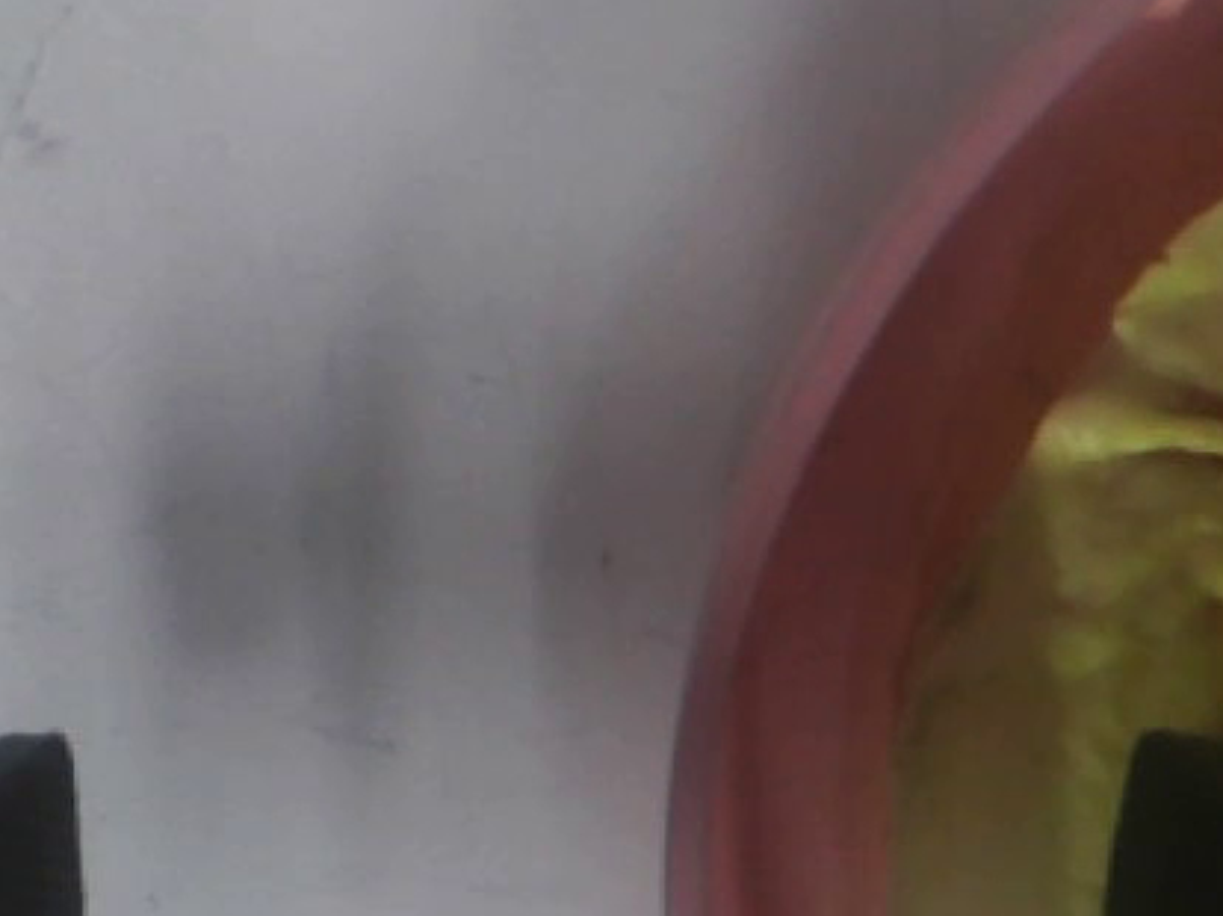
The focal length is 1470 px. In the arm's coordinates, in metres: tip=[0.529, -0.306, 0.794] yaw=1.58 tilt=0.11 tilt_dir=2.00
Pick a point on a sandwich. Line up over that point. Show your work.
Sandwich: at (1135, 542)
Spot straight below the gripper: (560, 633)
Offset right in the picture: about 0.051 m
Offset up in the picture: about 0.018 m
Picture right, in the arm's axes = (cos(yaw), sin(yaw)) = (cos(1.58), sin(1.58)) = (-0.009, 1.000)
Picture up, in the arm's axes = (-sin(yaw), cos(yaw)) = (-1.000, -0.009)
Move = offset right * picture right + offset up * picture up = 0.051 * (-0.009, 1.000) + 0.018 * (-1.000, -0.009) = (-0.018, 0.051) m
Target = tip + move = (0.529, -0.306) + (-0.018, 0.051) = (0.511, -0.255) m
Length of the move = sqrt((-0.018)^2 + 0.051^2) = 0.054 m
Lined up before moving (within 0.02 m)? 0.054 >= 0.02, so no
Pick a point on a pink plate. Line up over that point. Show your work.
Pink plate: at (843, 574)
Spot straight below the gripper: (560, 633)
Offset right in the picture: about 0.027 m
Offset up in the picture: about 0.011 m
Picture right, in the arm's axes = (cos(yaw), sin(yaw)) = (cos(1.58), sin(1.58)) = (-0.009, 1.000)
Picture up, in the arm's axes = (-sin(yaw), cos(yaw)) = (-1.000, -0.009)
Move = offset right * picture right + offset up * picture up = 0.027 * (-0.009, 1.000) + 0.011 * (-1.000, -0.009) = (-0.011, 0.027) m
Target = tip + move = (0.529, -0.306) + (-0.011, 0.027) = (0.518, -0.279) m
Length of the move = sqrt((-0.011)^2 + 0.027^2) = 0.029 m
Lined up before moving (within 0.02 m)? 0.029 >= 0.02, so no
